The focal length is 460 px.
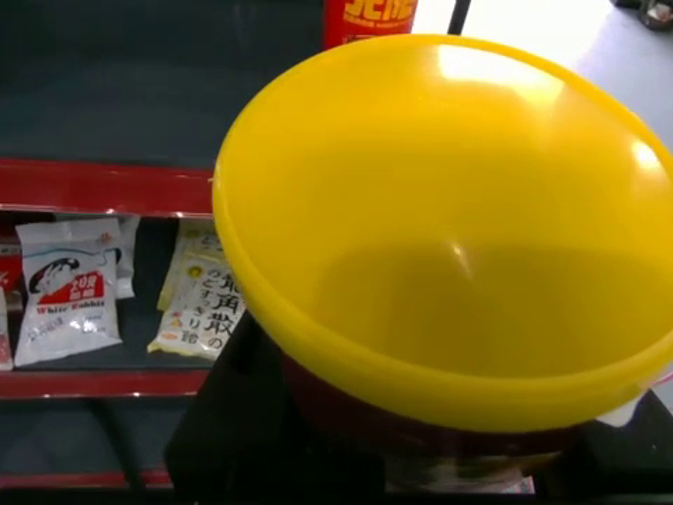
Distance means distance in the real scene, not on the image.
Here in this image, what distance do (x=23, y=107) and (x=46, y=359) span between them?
1.447ft

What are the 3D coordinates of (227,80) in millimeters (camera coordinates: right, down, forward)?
(-101, -160, 435)

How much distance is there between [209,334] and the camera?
713 mm

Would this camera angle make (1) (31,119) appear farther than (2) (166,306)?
No

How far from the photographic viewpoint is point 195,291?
0.75 metres

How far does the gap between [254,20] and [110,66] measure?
16.6 cm

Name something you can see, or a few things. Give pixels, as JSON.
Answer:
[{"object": "yellow-lidded can", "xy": [461, 225]}]

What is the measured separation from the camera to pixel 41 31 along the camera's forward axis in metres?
0.46

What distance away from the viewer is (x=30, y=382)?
69.2 cm

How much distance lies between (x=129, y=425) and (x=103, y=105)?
83.6 centimetres

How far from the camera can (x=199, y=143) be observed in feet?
1.23

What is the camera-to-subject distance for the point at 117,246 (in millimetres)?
767

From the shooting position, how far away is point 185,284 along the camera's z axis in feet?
2.47

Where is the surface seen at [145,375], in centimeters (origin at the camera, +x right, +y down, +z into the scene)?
(-28.4, 18.4, 70.3)

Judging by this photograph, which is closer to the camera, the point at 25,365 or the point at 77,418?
the point at 25,365

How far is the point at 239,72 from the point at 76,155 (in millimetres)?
168

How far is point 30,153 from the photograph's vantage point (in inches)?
13.89

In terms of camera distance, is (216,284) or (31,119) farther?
(216,284)
